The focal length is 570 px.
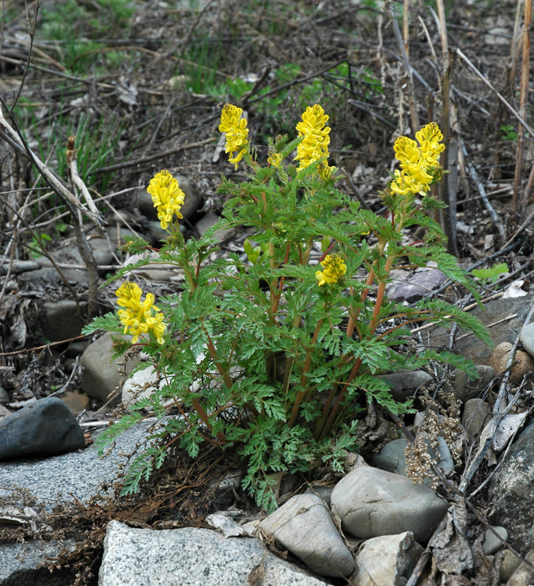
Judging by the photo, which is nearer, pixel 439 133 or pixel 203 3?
pixel 439 133

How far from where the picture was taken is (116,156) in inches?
212

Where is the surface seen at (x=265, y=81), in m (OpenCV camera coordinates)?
(-0.02, -2.06, 5.52)

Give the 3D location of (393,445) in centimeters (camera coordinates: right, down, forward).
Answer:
(54, 66, 244)

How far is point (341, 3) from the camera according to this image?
734 cm

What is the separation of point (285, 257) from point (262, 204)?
256mm

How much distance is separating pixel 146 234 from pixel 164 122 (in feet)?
4.67

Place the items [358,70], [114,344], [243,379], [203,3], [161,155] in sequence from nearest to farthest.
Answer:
[114,344] < [243,379] < [161,155] < [358,70] < [203,3]

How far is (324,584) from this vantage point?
1.96m

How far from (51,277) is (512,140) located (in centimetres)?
374

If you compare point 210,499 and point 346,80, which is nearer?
point 210,499

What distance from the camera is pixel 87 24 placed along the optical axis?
7633mm

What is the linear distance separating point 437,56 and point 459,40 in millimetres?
1247

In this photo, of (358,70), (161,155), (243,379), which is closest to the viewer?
(243,379)

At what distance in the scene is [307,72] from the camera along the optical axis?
5906 mm

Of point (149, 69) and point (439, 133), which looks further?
point (149, 69)

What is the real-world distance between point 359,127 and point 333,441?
358cm

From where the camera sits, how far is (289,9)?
7234mm

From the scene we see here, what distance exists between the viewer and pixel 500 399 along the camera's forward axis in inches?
94.8

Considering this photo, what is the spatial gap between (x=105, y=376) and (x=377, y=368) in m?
1.87

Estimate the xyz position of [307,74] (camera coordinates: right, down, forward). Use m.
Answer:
(0.41, -2.25, 5.82)

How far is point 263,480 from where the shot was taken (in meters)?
2.38

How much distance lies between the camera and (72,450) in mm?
2777
